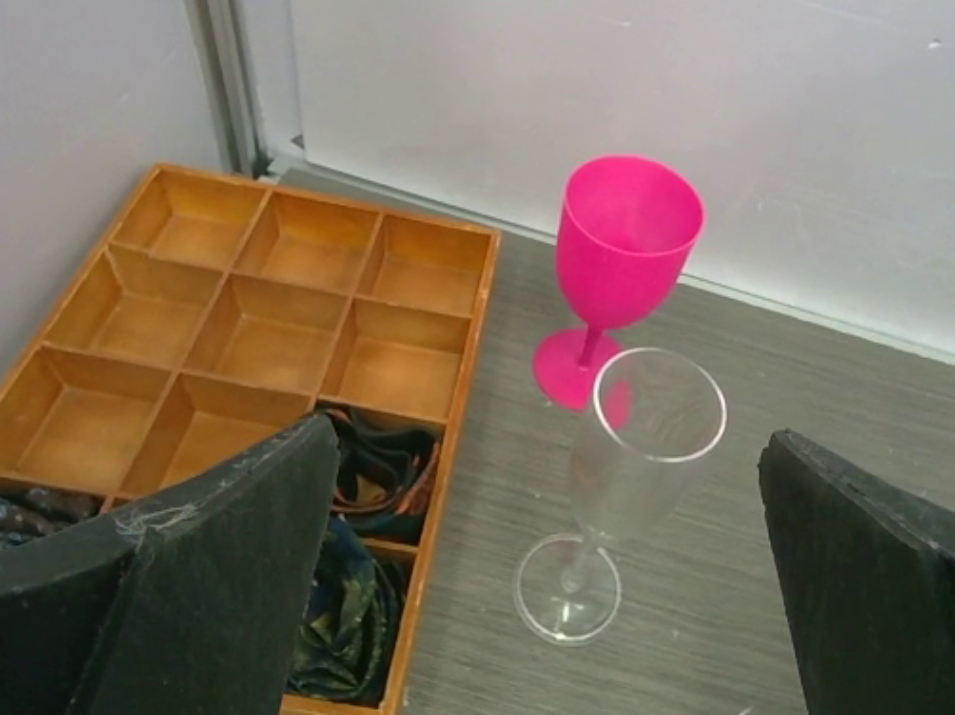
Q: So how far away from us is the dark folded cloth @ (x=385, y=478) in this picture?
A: about 43.5 cm
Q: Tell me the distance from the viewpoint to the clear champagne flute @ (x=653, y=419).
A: about 32.9 cm
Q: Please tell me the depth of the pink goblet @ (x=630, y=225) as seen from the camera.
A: about 48.9 cm
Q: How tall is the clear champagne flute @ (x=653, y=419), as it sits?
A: about 21.1 cm
